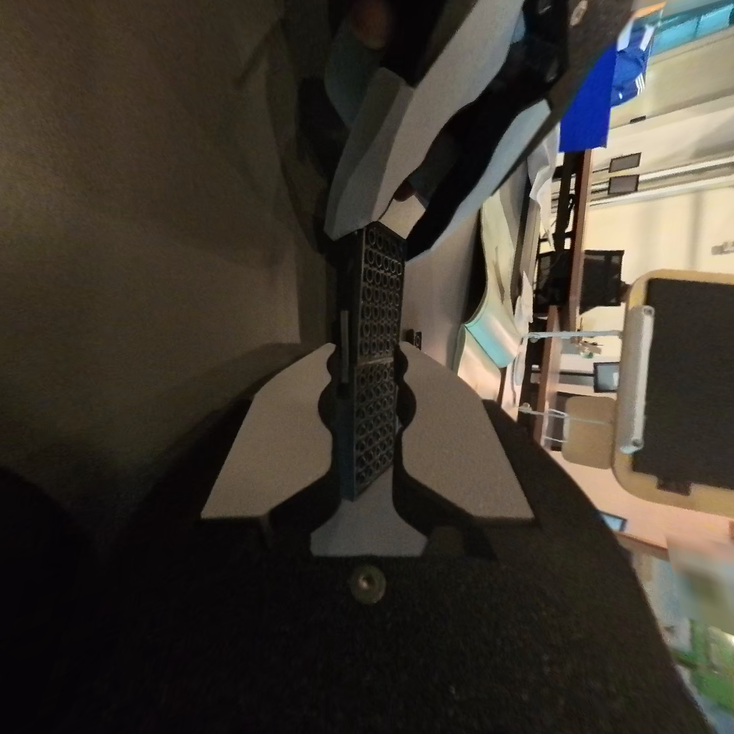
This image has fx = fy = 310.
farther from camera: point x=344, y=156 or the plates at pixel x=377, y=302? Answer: The plates at pixel x=377, y=302
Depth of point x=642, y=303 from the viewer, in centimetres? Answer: Approximately 46.0 cm
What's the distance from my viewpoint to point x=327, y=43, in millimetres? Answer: Approximately 131 mm
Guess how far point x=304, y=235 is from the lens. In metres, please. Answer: Approximately 0.129 m
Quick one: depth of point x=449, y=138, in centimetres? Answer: Approximately 15.2 cm
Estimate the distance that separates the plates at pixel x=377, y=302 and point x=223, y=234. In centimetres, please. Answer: Approximately 7.2 cm
